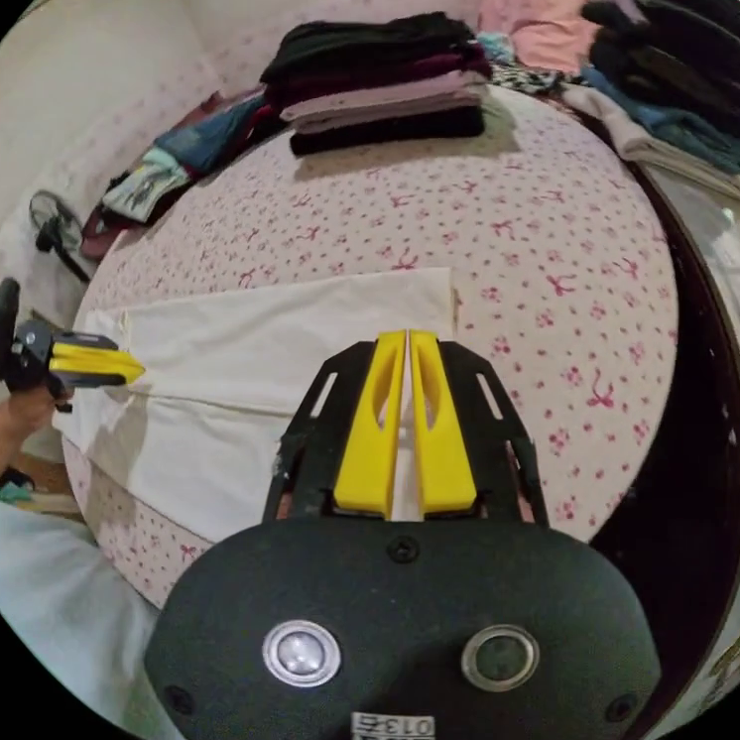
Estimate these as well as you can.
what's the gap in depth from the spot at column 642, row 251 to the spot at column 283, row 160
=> Approximately 22.8 centimetres.
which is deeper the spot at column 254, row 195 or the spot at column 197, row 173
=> The spot at column 197, row 173 is farther.
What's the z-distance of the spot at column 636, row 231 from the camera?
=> Looks like 18.1 centimetres.
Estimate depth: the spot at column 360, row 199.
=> Roughly 29.3 centimetres from the viewpoint.
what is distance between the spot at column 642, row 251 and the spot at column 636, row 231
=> My estimate is 3.1 centimetres.
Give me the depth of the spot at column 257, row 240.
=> The depth is 31.6 centimetres.
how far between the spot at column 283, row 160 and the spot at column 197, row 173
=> Roughly 23.5 centimetres.
